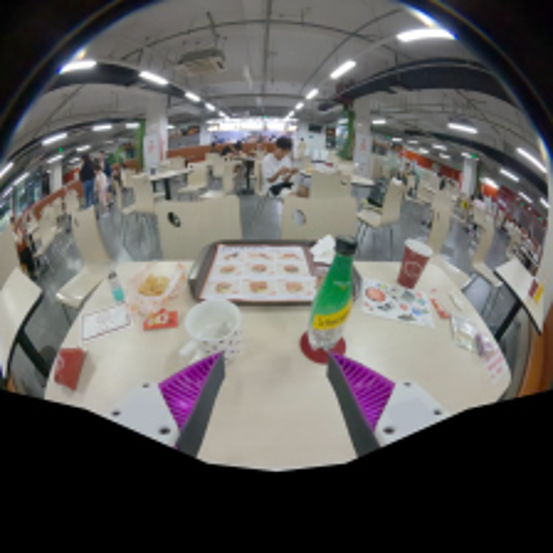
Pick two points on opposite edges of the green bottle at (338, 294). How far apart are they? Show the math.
Real span ≈ 4.5 cm
Endpoints: (318, 288), (351, 299)
Apparent span = sqrt((351 - 318)^2 + (299 - 288)^2) = 35 px
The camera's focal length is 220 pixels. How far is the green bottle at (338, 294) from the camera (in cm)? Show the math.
Depth = focal length * real span / apparent span = 220 * 4.5 / 35 = 28.3 cm
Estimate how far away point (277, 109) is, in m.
5.689
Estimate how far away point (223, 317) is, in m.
0.364
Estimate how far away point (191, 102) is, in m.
4.839
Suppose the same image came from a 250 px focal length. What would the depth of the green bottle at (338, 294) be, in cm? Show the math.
Depth = focal length * real span / apparent span = 250 * 4.5 / 35 = 32.1 cm
